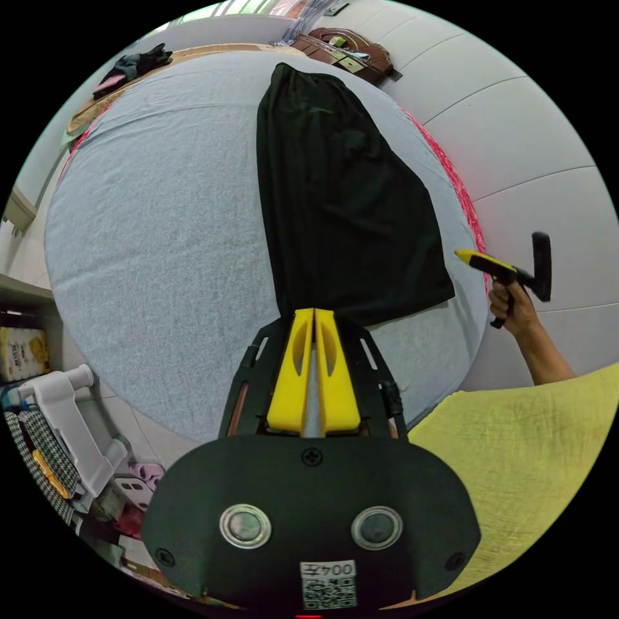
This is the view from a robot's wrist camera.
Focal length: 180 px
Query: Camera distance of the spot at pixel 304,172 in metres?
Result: 0.217
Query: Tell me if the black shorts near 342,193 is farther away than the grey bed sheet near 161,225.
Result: Yes.
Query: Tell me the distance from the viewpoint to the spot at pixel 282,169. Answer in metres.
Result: 0.202
